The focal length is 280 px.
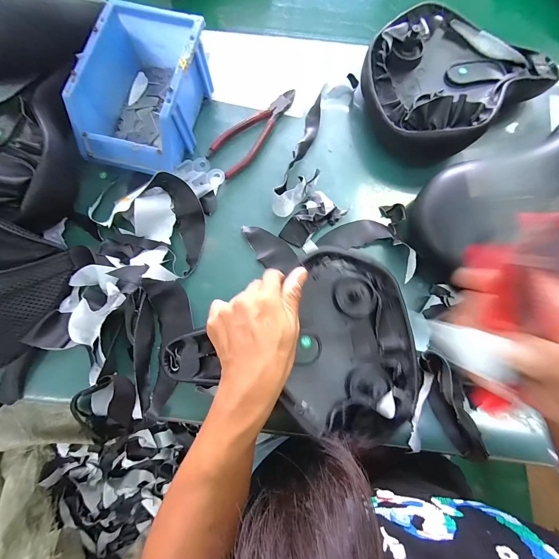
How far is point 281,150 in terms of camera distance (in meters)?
0.376

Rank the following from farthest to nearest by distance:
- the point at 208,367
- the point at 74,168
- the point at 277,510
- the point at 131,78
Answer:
the point at 131,78
the point at 74,168
the point at 208,367
the point at 277,510

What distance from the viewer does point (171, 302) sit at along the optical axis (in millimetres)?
327

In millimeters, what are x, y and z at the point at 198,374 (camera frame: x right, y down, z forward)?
(-80, 94, 272)

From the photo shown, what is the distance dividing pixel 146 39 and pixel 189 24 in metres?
0.078

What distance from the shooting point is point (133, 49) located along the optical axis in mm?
376

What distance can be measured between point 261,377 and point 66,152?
0.337m

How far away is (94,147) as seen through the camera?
1.087 ft

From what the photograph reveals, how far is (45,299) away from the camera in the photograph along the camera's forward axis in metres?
0.297

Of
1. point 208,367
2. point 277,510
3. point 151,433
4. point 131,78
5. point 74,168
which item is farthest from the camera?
point 151,433

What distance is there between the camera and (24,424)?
53.0cm

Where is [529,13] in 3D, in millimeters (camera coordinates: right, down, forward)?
(453, -480, 503)

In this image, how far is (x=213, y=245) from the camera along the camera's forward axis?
1.121 feet

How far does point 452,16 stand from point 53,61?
49.3 cm

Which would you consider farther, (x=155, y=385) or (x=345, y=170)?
(x=345, y=170)

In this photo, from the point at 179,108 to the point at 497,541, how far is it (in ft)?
1.443

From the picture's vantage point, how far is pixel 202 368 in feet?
0.898

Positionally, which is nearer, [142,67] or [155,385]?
[155,385]

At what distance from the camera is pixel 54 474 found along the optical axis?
0.611 metres

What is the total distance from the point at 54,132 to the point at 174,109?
5.43 inches

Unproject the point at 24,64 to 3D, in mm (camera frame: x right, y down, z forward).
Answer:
(-296, -249, 324)

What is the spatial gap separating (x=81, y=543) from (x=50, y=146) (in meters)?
0.861

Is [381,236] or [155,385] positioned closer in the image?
[155,385]
